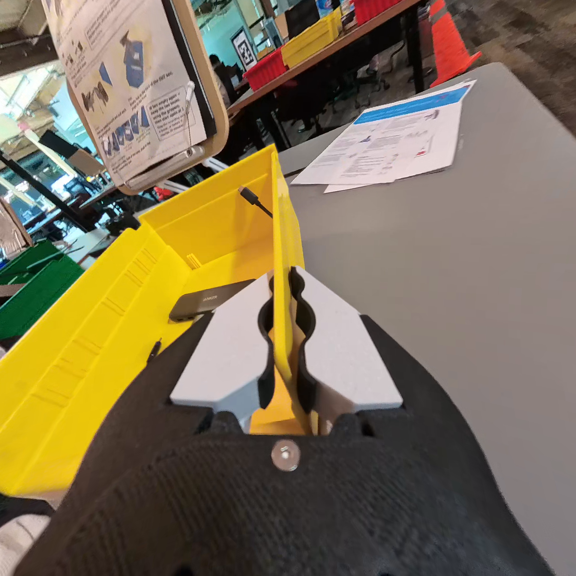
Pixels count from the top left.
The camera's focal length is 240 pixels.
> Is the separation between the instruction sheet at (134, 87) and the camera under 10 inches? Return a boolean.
False
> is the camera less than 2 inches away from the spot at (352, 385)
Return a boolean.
False
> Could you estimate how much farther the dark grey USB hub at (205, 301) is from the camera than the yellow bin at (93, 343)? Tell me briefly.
Something like 2.5 inches.
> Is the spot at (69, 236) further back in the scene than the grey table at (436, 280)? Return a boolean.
True
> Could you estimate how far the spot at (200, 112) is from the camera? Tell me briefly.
Roughly 15.0 inches from the viewpoint.
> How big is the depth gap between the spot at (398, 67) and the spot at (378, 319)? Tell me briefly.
It's 117.0 inches deeper.
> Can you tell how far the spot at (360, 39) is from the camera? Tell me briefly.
It's 50.2 inches away.
